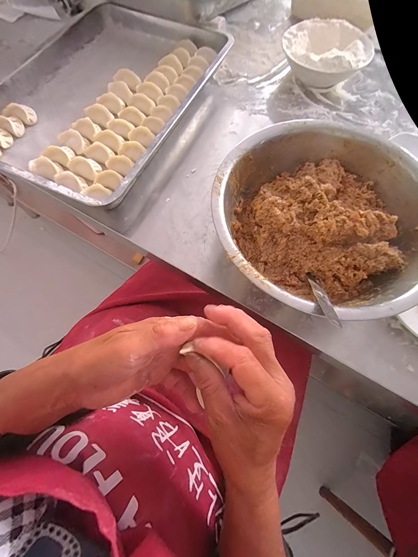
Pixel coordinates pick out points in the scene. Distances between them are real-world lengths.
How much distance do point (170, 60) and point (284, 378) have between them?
62.5 centimetres

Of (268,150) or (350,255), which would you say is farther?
(268,150)

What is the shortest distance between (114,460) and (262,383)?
15.7cm

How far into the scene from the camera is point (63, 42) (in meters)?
0.50

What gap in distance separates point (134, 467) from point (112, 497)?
2.5 cm

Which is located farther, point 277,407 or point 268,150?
point 268,150

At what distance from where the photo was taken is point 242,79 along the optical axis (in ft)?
1.67

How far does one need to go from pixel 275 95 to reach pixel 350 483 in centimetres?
101.5

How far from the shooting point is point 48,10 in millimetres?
596

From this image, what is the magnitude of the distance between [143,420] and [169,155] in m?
0.42

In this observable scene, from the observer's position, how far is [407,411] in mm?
642

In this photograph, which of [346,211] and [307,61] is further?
[307,61]

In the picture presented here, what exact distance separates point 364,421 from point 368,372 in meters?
0.66

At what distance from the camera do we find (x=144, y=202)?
0.40 meters

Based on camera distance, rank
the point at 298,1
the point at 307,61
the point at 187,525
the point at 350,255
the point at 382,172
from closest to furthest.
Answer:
the point at 187,525 → the point at 350,255 → the point at 382,172 → the point at 307,61 → the point at 298,1

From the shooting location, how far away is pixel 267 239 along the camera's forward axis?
33.7 centimetres

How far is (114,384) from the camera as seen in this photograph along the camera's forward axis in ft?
0.60

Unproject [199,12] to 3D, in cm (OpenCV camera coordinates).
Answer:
(-1.7, -48.5, 43.8)

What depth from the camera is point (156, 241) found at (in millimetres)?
368

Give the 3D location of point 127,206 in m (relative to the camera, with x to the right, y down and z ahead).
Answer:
(-0.133, -0.118, 0.395)

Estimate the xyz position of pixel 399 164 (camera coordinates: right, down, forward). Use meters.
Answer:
(0.257, -0.154, 0.324)

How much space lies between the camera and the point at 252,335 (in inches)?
7.22

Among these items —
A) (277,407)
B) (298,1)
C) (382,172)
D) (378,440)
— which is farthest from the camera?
(378,440)
